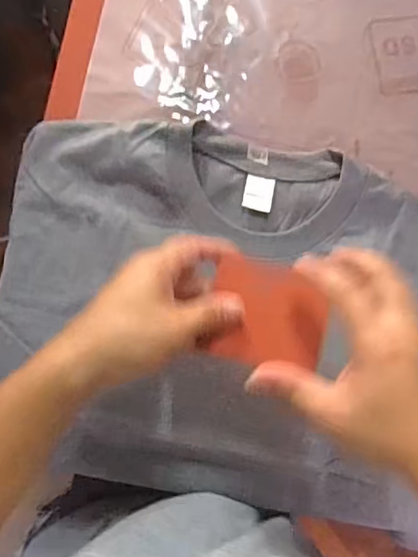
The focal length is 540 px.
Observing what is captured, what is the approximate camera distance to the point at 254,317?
1.276 feet

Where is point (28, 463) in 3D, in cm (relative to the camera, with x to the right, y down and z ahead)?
(-11.0, 11.3, 32.9)

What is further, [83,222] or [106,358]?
[83,222]

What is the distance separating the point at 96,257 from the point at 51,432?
0.183 meters

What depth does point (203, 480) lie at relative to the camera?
1.510ft

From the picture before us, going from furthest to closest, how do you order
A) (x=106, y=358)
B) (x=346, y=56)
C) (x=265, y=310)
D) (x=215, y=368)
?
(x=346, y=56), (x=215, y=368), (x=265, y=310), (x=106, y=358)

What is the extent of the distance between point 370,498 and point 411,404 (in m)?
0.201

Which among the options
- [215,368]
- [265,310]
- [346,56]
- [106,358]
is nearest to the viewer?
[106,358]

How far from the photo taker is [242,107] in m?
0.505

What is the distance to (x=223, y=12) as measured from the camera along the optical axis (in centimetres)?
52.5

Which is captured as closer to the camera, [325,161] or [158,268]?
[158,268]

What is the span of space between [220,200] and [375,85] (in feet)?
0.632

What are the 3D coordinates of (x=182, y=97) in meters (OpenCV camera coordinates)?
(-0.024, -0.163, 0.509)

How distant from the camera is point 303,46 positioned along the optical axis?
527 mm

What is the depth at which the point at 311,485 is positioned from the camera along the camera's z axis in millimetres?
469

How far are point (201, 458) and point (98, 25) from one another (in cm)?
39.5

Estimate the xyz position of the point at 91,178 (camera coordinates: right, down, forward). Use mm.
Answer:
(-101, -85, 481)

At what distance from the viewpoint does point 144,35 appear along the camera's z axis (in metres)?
0.515

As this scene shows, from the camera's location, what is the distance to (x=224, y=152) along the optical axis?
19.40 inches

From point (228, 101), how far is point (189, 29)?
0.078 metres

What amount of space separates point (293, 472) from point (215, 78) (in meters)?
0.363

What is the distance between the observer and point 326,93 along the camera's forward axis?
521 millimetres
